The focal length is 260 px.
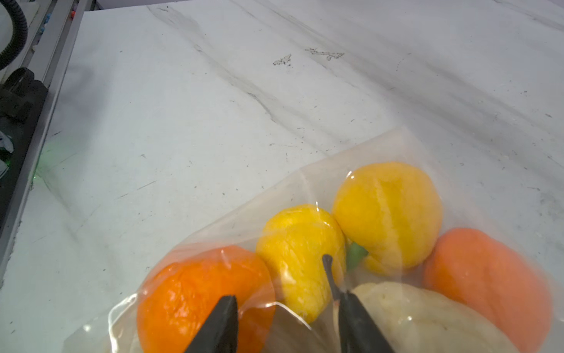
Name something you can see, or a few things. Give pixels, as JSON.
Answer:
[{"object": "zip-top bag", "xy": [380, 158]}]

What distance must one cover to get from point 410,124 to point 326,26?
0.185 meters

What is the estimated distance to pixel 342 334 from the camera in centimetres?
9.2

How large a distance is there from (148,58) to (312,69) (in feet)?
0.629

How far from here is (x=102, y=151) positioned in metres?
0.228

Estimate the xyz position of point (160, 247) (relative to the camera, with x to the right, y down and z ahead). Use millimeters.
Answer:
(-85, 46, 185)

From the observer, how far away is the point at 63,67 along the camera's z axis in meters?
0.288

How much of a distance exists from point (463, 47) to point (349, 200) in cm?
31.3

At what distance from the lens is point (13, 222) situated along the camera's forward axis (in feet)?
0.634

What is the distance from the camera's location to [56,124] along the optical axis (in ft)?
0.796

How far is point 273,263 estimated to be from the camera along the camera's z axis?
0.452ft

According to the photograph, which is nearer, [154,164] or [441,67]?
[154,164]

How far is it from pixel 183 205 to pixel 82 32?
0.290 meters

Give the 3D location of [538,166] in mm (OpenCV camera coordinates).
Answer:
(228, -8, 228)

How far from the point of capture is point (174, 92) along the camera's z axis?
269 mm

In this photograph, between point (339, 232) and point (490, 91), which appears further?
point (490, 91)

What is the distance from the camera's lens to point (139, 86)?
272 millimetres

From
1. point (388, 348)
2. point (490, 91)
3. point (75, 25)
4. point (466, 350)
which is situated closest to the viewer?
point (388, 348)
